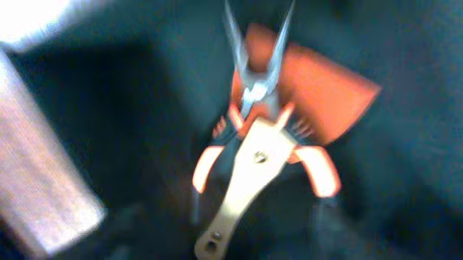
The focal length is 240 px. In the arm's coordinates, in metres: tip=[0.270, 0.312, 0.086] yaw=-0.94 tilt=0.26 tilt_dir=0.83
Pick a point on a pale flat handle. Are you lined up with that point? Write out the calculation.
Pale flat handle: pixel (249, 173)
Where the gripper would land: (235, 157)
Gap right in the picture ≈ 0.011 m
Gap up in the picture ≈ -0.013 m
Picture right, in the arm's axes = (cos(yaw), sin(yaw)) = (cos(-0.94), sin(-0.94)) = (0.590, -0.808)
Picture up, in the arm's axes = (-sin(yaw), cos(yaw)) = (0.808, 0.590)
Move = gap right · picture right + gap up · picture up = 0.011 · (0.590, -0.808) + (-0.013) · (0.808, 0.590) = (-0.004, -0.017) m
New position = tip + move = (0.270, 0.312) + (-0.004, -0.017) = (0.266, 0.295) m
Distance to move = √((-0.004)² + (-0.017)²) = 0.017 m
Lined up (within 0.02 m)? 0.017 < 0.02, so yes
